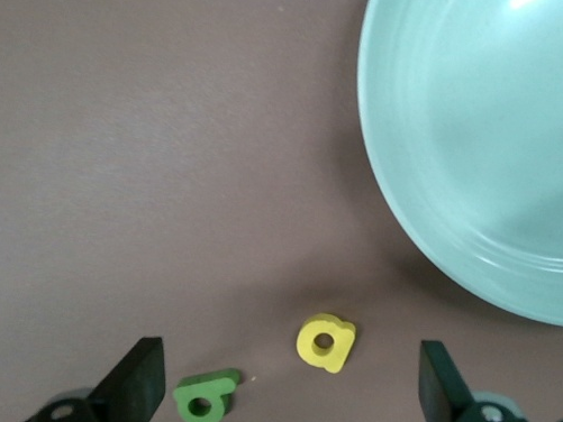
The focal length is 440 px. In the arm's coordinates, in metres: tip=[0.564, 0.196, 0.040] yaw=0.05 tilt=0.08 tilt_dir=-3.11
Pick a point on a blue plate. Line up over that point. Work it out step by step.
Blue plate: pixel (519, 55)
Where the gripper would land: (308, 305)
Offset right in the image ~ 0.092 m
Offset up in the image ~ 0.114 m
Image right, in the arm's axes = (cos(yaw), sin(yaw)) = (cos(0.05), sin(0.05)) = (0.999, 0.050)
Image up, in the arm's axes = (-sin(yaw), cos(yaw)) = (-0.050, 0.999)
Move = offset right * image right + offset up * image up = 0.092 * (0.999, 0.050) + 0.114 * (-0.050, 0.999) = (0.086, 0.118) m
Goal = tip + move = (0.564, 0.196) + (0.086, 0.118) = (0.650, 0.314) m
Distance to move = sqrt(0.086**2 + 0.118**2) = 0.146 m
Lined up before the move (within 0.02 m)? 0.146 >= 0.02, so no
